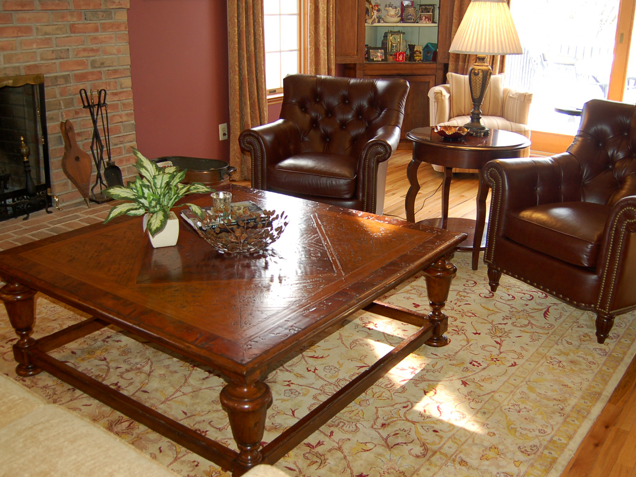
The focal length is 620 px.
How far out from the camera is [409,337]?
256 centimetres

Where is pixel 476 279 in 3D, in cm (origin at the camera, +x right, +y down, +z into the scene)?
(84, 22, 326)

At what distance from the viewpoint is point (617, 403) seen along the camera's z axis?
2203 mm

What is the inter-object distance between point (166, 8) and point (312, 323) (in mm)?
3220

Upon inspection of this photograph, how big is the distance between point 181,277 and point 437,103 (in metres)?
3.68

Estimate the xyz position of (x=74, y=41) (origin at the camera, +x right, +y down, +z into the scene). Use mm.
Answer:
(-1402, -1139, 3652)

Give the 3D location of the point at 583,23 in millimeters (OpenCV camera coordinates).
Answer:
(2504, -2029, 5743)

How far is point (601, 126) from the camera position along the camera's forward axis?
3170 mm

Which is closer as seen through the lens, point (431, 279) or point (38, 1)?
point (431, 279)

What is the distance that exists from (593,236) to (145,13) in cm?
313

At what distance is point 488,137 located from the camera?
11.6 ft

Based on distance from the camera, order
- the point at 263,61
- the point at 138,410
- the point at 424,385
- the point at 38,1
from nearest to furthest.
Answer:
the point at 138,410
the point at 424,385
the point at 38,1
the point at 263,61

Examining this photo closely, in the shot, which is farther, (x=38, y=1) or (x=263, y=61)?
(x=263, y=61)

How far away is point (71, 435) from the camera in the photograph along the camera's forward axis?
1417mm

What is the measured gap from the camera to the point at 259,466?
1.25 meters

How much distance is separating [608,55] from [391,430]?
16.4 feet

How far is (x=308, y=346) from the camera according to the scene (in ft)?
8.49

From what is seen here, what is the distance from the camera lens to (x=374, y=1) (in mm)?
6207

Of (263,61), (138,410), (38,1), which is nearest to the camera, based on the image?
(138,410)

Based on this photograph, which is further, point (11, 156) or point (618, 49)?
point (618, 49)

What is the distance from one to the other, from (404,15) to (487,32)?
2904 mm

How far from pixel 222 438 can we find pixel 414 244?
0.97 m

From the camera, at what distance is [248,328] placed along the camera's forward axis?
1.74 m
